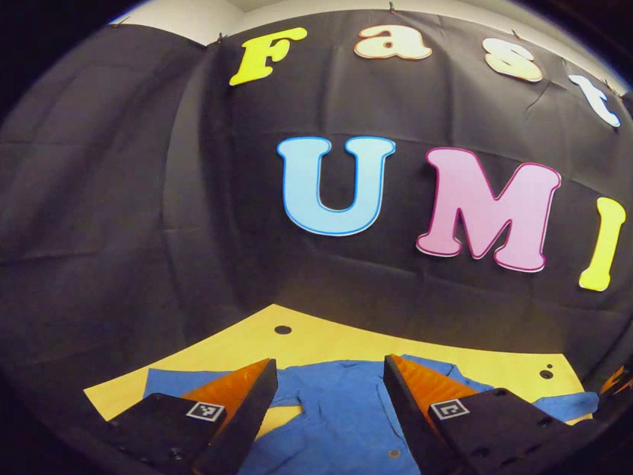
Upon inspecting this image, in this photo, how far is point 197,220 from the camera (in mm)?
837

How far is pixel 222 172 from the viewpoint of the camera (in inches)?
31.13

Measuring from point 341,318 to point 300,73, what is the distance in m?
0.917

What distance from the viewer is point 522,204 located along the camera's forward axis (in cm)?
42.6

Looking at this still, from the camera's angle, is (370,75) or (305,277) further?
(305,277)

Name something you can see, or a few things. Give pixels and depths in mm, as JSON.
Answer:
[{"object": "blue shirt", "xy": [336, 430], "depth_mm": 293}, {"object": "yellow counter", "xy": [328, 343], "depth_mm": 644}]

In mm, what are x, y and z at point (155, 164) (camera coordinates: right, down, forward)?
(-604, -321, 727)

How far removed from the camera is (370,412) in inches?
13.47

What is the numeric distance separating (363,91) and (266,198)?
47.4cm

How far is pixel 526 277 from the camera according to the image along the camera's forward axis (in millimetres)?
444

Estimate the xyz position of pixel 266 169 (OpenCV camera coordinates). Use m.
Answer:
(-0.156, -0.244, 0.723)

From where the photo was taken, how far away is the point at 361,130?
582 mm

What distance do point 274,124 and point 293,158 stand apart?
15.2cm

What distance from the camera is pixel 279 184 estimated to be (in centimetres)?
72.0

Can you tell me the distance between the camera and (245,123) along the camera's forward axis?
0.707 meters

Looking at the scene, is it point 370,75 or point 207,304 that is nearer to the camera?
point 370,75

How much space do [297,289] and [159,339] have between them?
63.1cm
